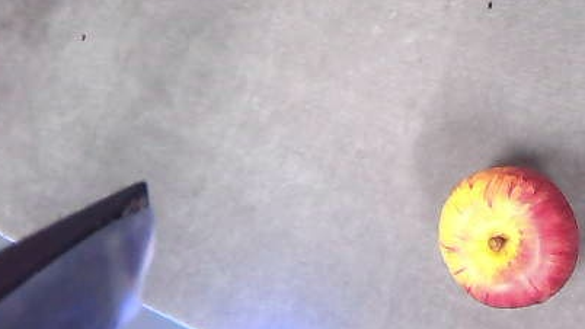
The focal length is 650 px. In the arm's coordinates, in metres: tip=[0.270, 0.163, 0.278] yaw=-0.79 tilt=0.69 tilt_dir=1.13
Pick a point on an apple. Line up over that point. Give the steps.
Apple: pixel (510, 233)
Spot straight below the gripper: (504, 239)
Error right in the picture ≈ 0.008 m
Error up in the picture ≈ 0.001 m
Picture right, in the arm's axes = (cos(yaw), sin(yaw)) = (cos(-0.79), sin(-0.79)) = (0.704, -0.710)
Picture up, in the arm's axes = (-sin(yaw), cos(yaw)) = (0.710, 0.704)
Move = error right × picture right + error up × picture up = 0.008 × (0.704, -0.710) + 0.001 × (0.710, 0.704) = (0.006, -0.005) m
New position = tip + move = (0.270, 0.163) + (0.006, -0.005) = (0.276, 0.158) m
Distance to move = √(0.006² + (-0.005)²) = 0.008 m
Lined up before the move (within 0.02 m)? 0.008 < 0.02, so yes
